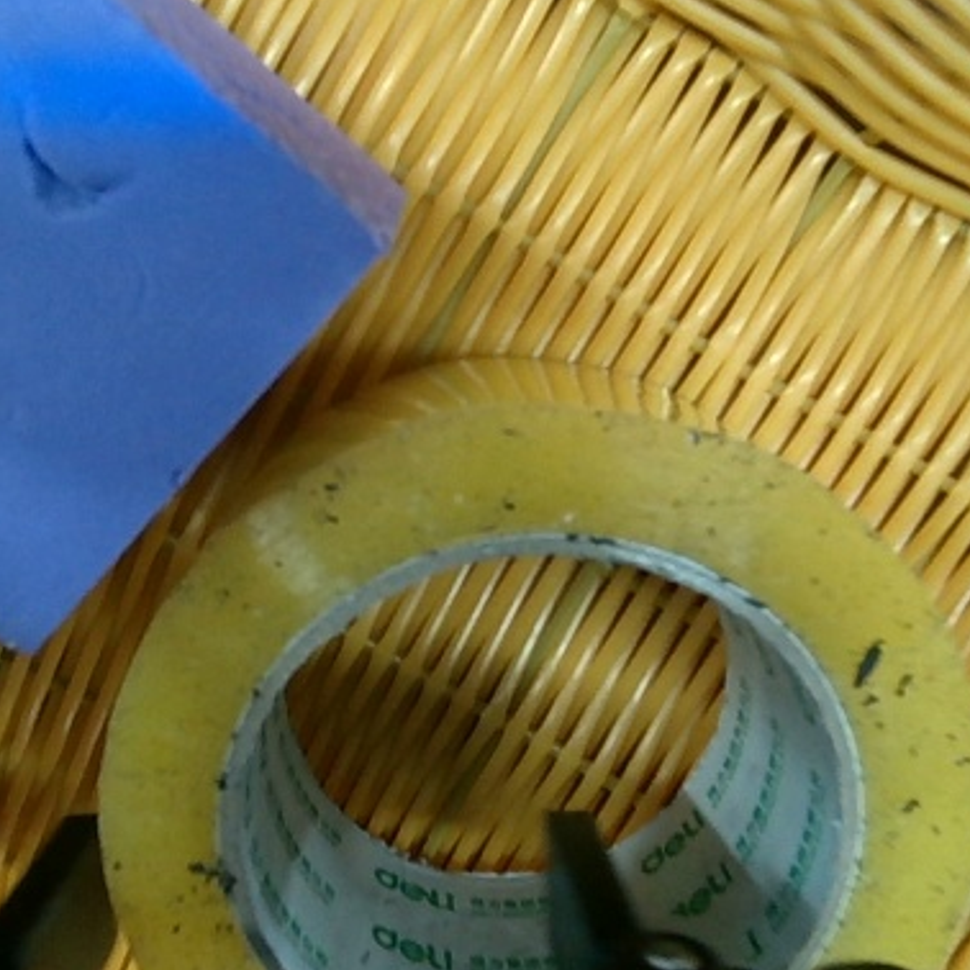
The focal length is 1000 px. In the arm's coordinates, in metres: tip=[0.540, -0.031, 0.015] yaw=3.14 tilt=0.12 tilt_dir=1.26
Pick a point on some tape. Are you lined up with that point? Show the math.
Tape: pixel (319, 963)
Spot straight below the gripper: (330, 847)
Offset right in the picture ≈ 0.000 m
Offset up in the picture ≈ -0.004 m
Picture right, in the arm's axes = (cos(yaw), sin(yaw)) = (cos(3.14), sin(3.14)) = (-1.000, 0.002)
Picture up, in the arm's axes = (-sin(yaw), cos(yaw)) = (-0.002, -1.000)
Move = offset right × picture right + offset up × picture up = 0.000 × (-1.000, 0.002) + (-0.004) × (-0.002, -1.000) = (0.000, 0.004) m
Target = tip + move = (0.540, -0.031) + (0.000, 0.004) = (0.540, -0.027) m
Length of the move = √(0.000² + 0.004²) = 0.004 m
Lined up (within 0.02 m)? 0.004 < 0.02, so yes
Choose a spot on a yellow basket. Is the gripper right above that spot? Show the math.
Yellow basket: pixel (819, 150)
Spot straight below the gripper: (330, 847)
Offset right in the picture ≈ 0.073 m
Offset up in the picture ≈ 0.109 m
Picture right, in the arm's axes = (cos(yaw), sin(yaw)) = (cos(3.14), sin(3.14)) = (-1.000, 0.002)
Picture up, in the arm's axes = (-sin(yaw), cos(yaw)) = (-0.002, -1.000)
Move = offset right × picture right + offset up × picture up = 0.073 × (-1.000, 0.002) + 0.109 × (-0.002, -1.000) = (-0.073, -0.109) m
Target = tip + move = (0.540, -0.031) + (-0.073, -0.109) = (0.467, -0.140) m
Length of the move = √((-0.073)² + (-0.109)²) = 0.131 m
Lined up (within 0.02 m)? 0.131 ≥ 0.02, so no
